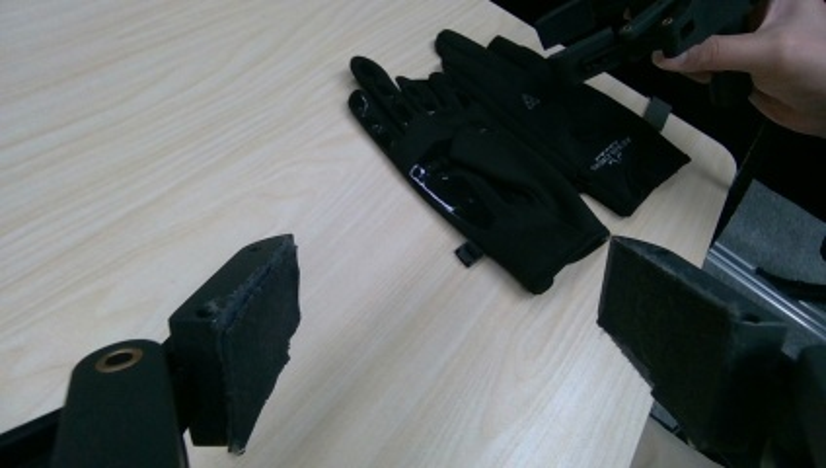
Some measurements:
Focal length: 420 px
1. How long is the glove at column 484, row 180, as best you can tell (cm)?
Roughly 21.0 centimeters.
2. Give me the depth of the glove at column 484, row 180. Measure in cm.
The depth is 28.5 centimeters.
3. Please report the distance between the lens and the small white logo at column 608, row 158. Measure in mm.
321 millimeters from the camera.
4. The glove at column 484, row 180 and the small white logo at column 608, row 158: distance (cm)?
Roughly 11.0 centimeters in a straight line.
